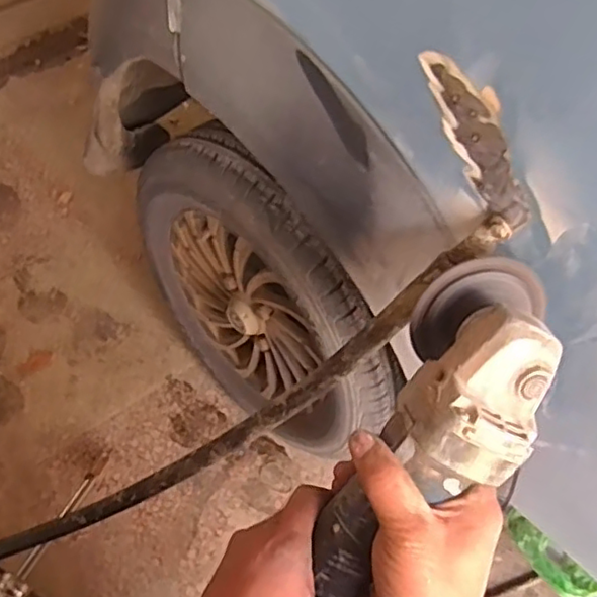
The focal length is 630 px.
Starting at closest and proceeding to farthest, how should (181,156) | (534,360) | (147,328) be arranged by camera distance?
(534,360) < (181,156) < (147,328)

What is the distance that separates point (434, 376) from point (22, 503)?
2.550 feet

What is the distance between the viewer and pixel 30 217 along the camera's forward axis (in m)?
1.291

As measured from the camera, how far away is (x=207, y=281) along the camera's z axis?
3.004 feet

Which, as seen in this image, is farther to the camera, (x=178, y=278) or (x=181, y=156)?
(x=178, y=278)

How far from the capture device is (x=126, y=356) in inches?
43.04

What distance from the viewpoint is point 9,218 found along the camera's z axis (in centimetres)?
128.7

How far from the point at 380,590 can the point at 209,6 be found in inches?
17.58

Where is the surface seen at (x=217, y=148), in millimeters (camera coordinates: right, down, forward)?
(-93, -169, 712)

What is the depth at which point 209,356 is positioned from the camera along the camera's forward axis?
1.025 meters

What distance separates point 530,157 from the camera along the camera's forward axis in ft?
1.267

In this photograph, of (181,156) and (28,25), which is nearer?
(181,156)

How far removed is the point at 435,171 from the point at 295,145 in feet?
0.391

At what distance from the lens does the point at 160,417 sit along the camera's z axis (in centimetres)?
102.0

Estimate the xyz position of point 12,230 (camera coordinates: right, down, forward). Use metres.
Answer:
(-0.596, -0.143, 1.266)

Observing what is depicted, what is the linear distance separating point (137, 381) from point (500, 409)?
0.799 meters

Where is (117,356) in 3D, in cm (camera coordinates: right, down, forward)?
(-32.3, 10.4, 109.2)

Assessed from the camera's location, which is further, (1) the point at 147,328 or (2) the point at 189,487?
(1) the point at 147,328

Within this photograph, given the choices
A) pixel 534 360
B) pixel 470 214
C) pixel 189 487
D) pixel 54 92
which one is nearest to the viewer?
pixel 534 360

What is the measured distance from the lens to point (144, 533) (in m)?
0.899

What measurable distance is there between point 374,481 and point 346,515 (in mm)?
49

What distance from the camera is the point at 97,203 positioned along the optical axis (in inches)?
51.36

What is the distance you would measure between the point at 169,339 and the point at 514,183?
819mm
